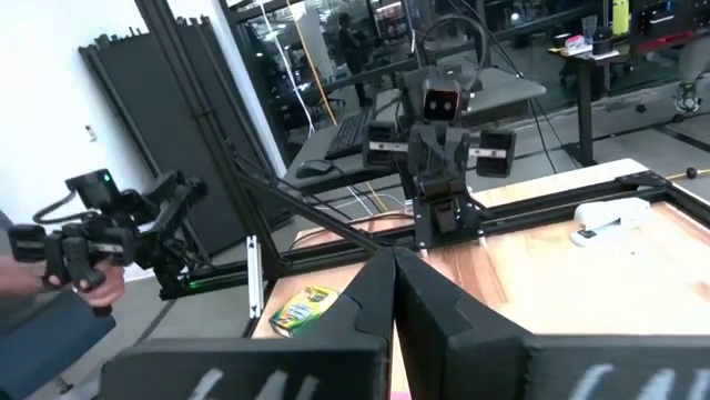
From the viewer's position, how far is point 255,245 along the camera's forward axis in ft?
2.27

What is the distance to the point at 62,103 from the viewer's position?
7.961 feet

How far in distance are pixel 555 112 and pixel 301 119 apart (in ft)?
8.16

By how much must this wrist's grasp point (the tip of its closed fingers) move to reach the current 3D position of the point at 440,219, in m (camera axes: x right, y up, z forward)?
(0.135, -0.016, 0.550)

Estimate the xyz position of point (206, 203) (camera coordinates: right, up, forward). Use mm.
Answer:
(-1282, -27, 2953)

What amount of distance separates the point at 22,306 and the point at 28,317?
0.19 metres

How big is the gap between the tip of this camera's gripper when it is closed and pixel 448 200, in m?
0.56

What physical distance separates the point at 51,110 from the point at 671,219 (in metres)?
3.18

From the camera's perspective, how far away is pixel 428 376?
0.226ft

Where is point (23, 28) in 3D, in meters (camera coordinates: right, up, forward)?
(-2.201, 1.119, 2.310)

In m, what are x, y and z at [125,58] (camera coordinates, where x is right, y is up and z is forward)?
(-1.764, 1.062, 2.645)

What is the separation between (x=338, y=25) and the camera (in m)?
3.43

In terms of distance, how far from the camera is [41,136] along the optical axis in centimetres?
226.5

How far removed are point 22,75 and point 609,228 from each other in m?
3.16

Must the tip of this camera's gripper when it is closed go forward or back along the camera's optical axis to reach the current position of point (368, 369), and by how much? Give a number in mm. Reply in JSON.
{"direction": "back", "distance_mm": 75}

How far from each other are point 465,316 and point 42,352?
1.79 meters

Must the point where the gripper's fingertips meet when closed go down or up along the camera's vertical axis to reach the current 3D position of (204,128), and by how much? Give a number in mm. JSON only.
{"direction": "up", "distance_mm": 142}

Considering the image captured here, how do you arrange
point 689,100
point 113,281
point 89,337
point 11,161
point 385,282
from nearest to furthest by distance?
point 385,282, point 113,281, point 89,337, point 11,161, point 689,100

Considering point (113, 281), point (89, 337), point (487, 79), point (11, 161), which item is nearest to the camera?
point (113, 281)

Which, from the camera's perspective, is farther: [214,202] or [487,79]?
[214,202]

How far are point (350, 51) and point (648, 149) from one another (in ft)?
8.58

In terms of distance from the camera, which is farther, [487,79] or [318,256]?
[487,79]

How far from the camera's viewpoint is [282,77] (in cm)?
363.3

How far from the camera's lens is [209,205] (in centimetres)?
296.7

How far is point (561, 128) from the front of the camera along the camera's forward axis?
3.11m

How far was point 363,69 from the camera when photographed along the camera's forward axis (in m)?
3.56

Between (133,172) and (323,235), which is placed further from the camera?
(133,172)
